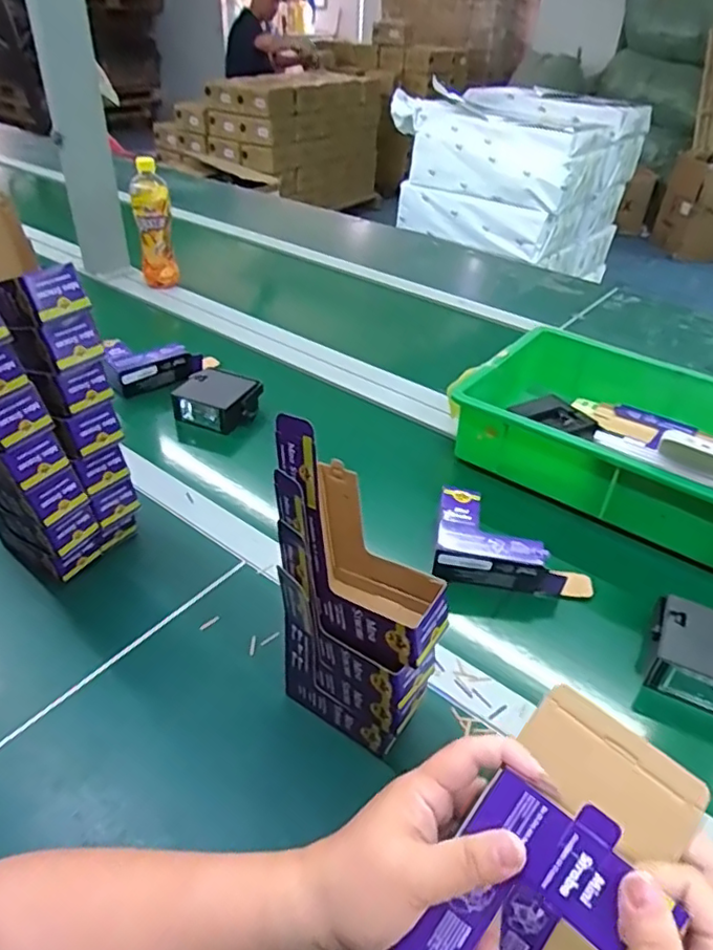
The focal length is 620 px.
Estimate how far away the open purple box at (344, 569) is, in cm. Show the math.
Endpoints: (275, 420), (444, 630)
True size ≈ 17.3 cm
Size in the image = √((444 − 275)² + (630 − 420)²) = 270 px
Distance = focal length × true size / size in the image = 620 × 17.3 / 270 = 39.7 cm
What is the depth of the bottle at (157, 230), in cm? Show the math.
Endpoints: (145, 156), (161, 288)
True size ≈ 24.5 cm
Size in the image = √((161 − 145)² + (288 − 156)²) = 133 px
Distance = focal length × true size / size in the image = 620 × 24.5 / 133 = 114.2 cm
